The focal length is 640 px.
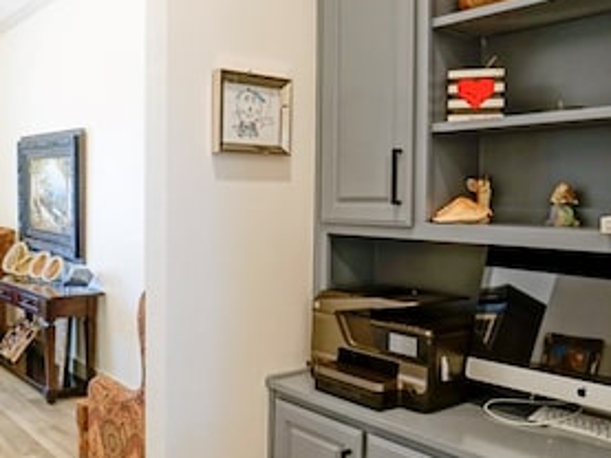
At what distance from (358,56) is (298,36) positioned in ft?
0.80

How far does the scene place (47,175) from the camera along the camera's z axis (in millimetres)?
5140

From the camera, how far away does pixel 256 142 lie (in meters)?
2.28

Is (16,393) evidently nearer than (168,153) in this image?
No

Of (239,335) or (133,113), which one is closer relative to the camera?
(239,335)

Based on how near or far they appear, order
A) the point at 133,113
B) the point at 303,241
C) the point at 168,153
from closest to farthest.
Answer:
the point at 168,153
the point at 303,241
the point at 133,113

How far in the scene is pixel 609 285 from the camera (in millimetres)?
2111

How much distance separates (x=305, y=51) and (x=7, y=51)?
466cm

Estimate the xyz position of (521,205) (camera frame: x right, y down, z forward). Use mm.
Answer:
(707, -76, 2386)

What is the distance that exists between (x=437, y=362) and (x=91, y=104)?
3.49 meters

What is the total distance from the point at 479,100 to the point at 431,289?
0.77 metres

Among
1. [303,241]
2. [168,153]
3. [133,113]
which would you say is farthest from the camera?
[133,113]

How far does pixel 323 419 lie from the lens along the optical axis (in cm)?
221

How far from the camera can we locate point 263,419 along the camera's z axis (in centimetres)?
238

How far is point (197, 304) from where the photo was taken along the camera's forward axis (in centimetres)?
216

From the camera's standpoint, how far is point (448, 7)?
2256 mm

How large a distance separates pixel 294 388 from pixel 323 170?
0.81 meters

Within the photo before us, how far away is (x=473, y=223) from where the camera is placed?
2.20 m

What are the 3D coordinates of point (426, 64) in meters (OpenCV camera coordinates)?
(0.37, -0.53, 2.20)

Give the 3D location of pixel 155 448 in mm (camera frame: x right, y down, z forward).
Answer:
(-518, 755, 2137)

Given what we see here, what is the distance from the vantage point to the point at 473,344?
2282 millimetres

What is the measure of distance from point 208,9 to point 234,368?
1245 mm

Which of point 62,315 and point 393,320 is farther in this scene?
point 62,315
